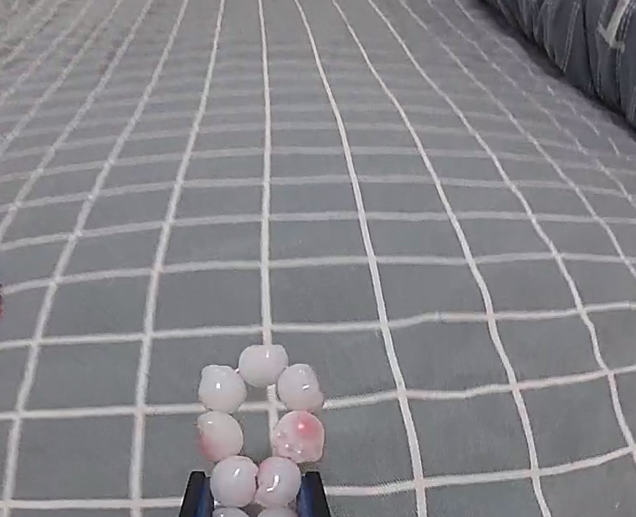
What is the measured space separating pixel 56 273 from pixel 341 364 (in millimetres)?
141

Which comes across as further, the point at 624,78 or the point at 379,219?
the point at 624,78

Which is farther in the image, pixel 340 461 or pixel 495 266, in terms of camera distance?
pixel 495 266

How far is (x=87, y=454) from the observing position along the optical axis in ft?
0.521

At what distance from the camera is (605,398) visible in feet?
0.629

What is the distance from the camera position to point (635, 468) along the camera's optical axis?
0.168m

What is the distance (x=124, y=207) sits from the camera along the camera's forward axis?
0.267 meters

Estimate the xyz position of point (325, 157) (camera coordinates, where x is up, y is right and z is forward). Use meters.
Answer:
(0.063, 0.005, 0.316)

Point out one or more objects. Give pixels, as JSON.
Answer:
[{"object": "pink-white bead bracelet", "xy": [259, 422]}]

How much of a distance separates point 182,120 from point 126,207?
0.379 feet

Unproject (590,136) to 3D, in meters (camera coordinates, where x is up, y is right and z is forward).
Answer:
(0.118, 0.241, 0.405)

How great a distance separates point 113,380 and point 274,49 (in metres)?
0.401

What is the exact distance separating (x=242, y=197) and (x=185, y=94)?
170mm

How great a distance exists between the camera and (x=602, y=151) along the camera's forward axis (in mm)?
383

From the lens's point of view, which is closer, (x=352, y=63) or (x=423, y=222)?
(x=423, y=222)

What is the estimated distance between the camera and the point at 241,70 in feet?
1.448

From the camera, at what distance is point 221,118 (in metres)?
0.359

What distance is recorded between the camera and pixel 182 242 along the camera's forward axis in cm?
24.5
